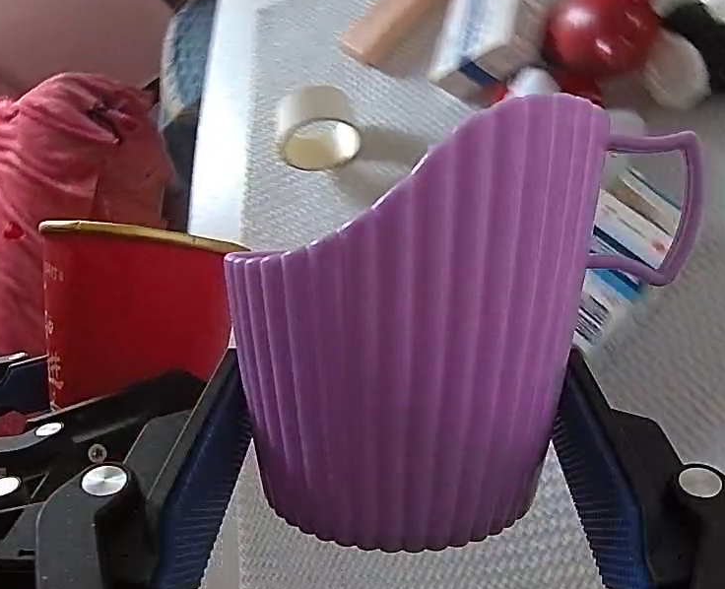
- I need to know which of the point at (307,48) and the purple ribbed cup at (427,332) is farther from the camera.
= point at (307,48)
- Estimate depth: the point at (206,523). Measure in centimetres. Digits only.
= 8.4
- What's the distance to the point at (461,259) from the camera position? Measure in centimetres. Digits only.
= 7.2
- Tell me the distance between the point at (471,402) and the purple ribbed cup at (427,332). Measure in centimetres. Digits only.
= 1.2
- What depth would a depth sensor at the camera report for the point at (129,287)? Measure in centimetres. Digits only.
= 16.6
- What's the distance from my viewpoint to the point at (471,402)? Measure in centimetres. Digits only.
= 7.8
